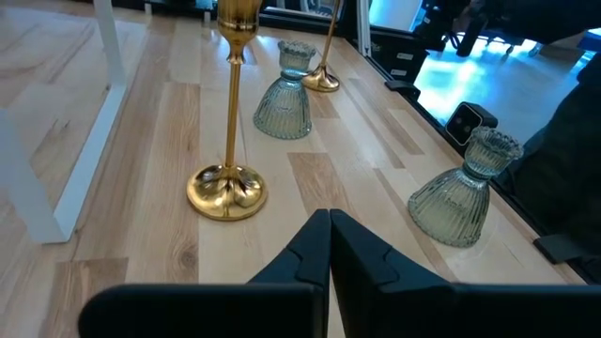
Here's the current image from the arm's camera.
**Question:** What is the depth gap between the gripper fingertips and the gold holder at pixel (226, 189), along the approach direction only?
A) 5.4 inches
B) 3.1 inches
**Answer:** A)

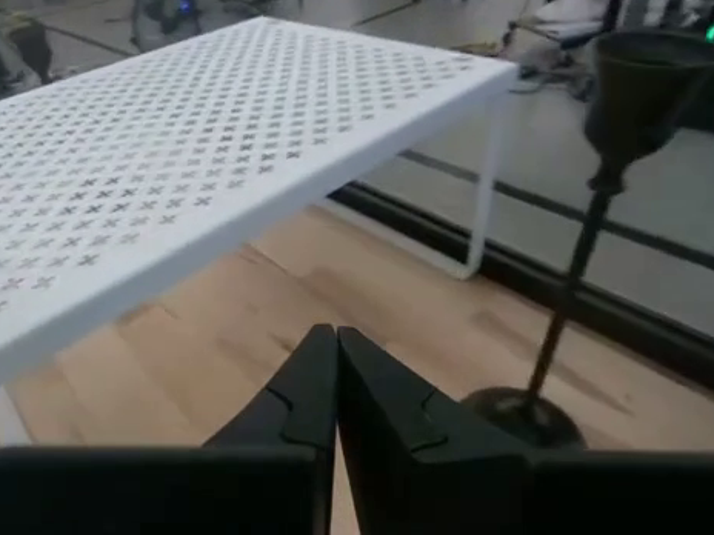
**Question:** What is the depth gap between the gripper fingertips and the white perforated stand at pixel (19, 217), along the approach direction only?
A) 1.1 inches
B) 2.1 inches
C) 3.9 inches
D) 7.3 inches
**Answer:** C)

